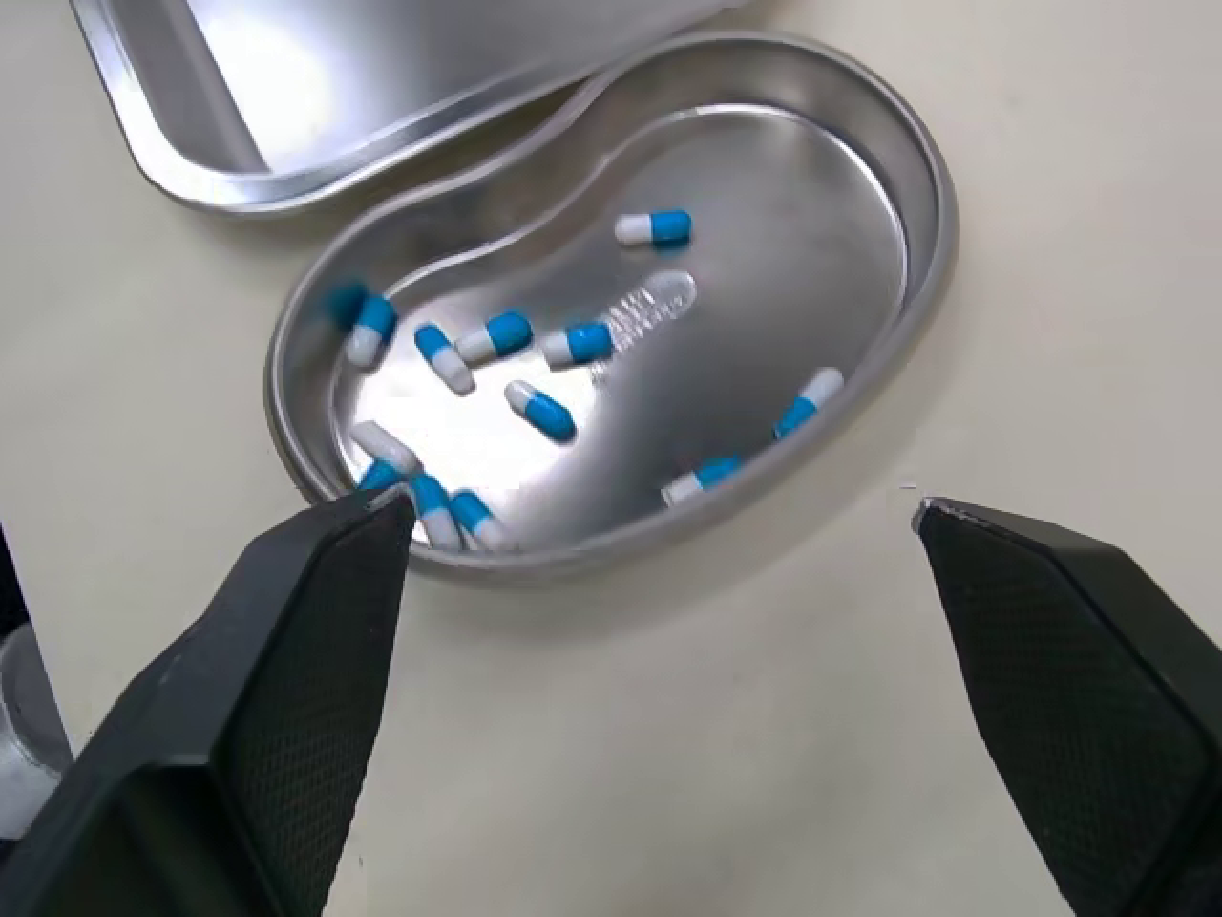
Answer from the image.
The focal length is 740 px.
| object length the tray located at (812, 182) | 172 mm |
| estimated depth of the small blue-white capsule located at (371, 333) | 198 mm |
